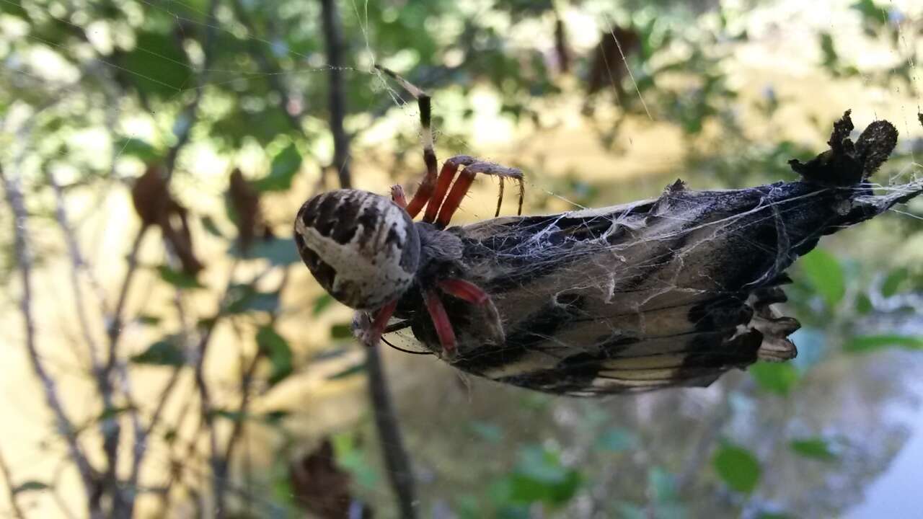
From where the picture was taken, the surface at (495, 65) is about 47 centimetres away.
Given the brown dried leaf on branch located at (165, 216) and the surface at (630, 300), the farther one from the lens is the brown dried leaf on branch located at (165, 216).
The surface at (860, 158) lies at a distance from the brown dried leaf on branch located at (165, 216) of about 28 centimetres.
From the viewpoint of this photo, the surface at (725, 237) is 16 centimetres away.
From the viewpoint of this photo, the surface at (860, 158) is 15 centimetres away.
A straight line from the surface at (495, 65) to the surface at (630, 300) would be 33 centimetres long.
